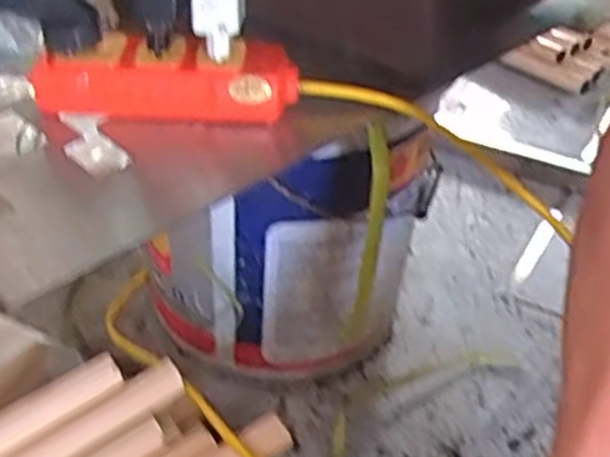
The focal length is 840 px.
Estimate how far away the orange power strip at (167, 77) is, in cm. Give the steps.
Edges: (30, 75), (300, 82)
Real size ≈ 17.0 cm
Size in the image = √((300 - 30)² + (82 - 75)²) = 270 px
Depth = focal length × real size / size in the image = 840 × 17.0 / 270 = 52.9 cm
